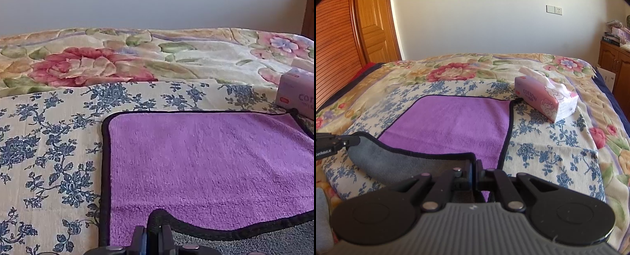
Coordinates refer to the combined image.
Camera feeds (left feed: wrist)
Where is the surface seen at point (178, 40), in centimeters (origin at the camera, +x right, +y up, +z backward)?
(6.2, 24.7, -84.2)

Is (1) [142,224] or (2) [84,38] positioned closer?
(1) [142,224]

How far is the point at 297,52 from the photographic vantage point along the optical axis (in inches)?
35.20

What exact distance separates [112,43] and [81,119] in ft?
1.445

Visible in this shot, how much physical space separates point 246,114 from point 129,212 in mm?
264

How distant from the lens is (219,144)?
0.355 m

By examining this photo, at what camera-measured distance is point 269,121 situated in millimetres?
419

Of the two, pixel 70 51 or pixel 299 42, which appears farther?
pixel 299 42

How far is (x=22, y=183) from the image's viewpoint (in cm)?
27.2

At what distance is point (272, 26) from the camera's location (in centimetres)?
173.0

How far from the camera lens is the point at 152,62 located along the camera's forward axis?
0.696 meters

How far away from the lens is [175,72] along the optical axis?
657mm

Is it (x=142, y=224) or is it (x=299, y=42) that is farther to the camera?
(x=299, y=42)

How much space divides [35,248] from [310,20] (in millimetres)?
1964

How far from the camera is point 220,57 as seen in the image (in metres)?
0.771

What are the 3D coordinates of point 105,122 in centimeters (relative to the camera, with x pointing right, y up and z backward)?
(-6.4, 0.6, -38.3)

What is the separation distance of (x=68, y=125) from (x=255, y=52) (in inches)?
25.77
